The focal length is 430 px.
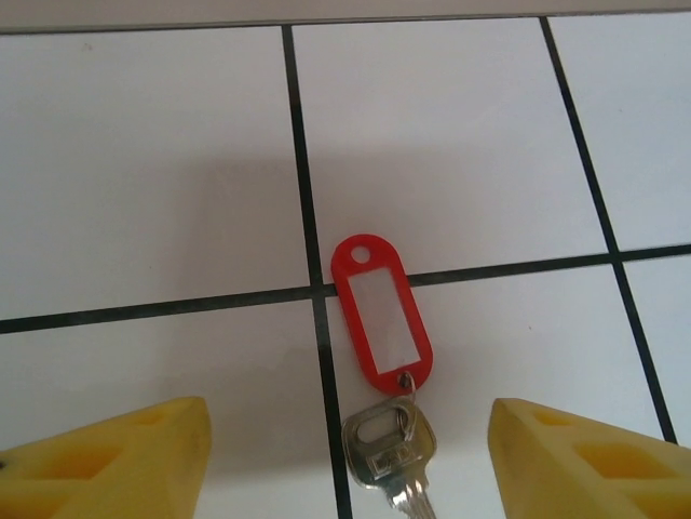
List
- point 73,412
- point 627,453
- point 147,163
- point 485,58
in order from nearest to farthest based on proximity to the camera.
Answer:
point 627,453 < point 73,412 < point 147,163 < point 485,58

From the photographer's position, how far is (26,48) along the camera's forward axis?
0.464 ft

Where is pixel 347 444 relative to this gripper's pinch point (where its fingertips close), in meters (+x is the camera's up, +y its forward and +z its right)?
(-0.016, 0.024, 0.000)

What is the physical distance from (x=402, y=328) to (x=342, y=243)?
1.23 inches

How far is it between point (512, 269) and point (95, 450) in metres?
0.119

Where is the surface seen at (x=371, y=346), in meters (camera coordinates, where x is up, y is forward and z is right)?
(-0.025, 0.125, 0.008)

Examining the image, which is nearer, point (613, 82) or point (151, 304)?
point (151, 304)

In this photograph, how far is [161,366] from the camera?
0.119 m

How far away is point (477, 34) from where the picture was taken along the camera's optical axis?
160 mm

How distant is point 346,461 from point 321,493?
0.010 meters

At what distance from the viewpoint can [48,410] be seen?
0.373ft

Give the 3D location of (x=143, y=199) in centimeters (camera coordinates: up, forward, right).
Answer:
(1.9, 13.1, -6.2)

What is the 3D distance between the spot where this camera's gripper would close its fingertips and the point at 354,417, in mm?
28

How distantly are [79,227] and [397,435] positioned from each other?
11.2 centimetres

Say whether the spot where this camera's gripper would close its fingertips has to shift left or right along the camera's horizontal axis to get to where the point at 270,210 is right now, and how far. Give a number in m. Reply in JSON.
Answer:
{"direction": "left", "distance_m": 0.024}

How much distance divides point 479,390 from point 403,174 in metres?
0.072

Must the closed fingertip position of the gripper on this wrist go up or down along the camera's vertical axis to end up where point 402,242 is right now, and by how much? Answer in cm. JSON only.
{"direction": "up", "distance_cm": 4.0}

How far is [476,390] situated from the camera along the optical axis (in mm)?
125

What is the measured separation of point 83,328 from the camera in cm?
12.0

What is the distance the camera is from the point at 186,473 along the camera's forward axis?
8.4cm

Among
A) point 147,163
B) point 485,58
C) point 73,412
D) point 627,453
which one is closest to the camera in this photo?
point 627,453

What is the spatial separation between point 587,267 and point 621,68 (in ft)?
0.272

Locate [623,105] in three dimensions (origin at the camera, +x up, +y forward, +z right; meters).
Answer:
(0.058, 0.157, 0.104)

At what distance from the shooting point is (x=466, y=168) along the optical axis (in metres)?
0.144

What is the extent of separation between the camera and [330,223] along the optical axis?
13.5 cm

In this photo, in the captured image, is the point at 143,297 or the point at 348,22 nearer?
the point at 143,297

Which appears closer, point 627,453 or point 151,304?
point 627,453
